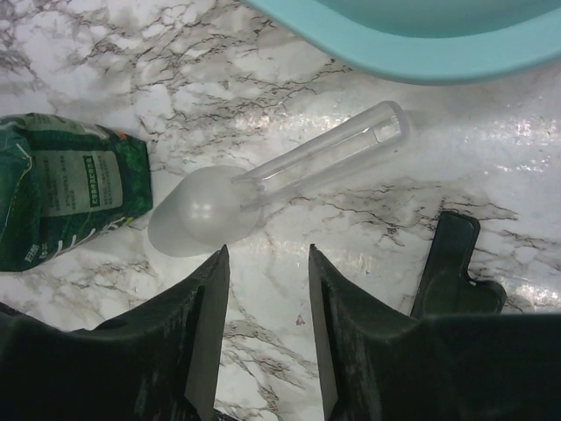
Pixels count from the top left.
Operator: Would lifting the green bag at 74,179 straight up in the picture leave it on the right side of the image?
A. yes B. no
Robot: B
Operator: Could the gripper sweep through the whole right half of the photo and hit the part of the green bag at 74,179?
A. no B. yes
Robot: A
